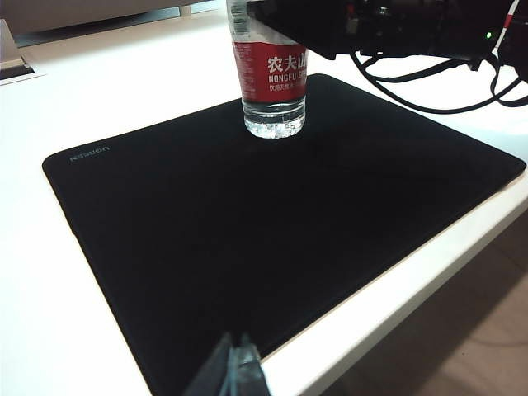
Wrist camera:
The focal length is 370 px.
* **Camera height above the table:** 7.8 inches
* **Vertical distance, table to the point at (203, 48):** 0.0 inches
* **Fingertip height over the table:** 4.3 inches
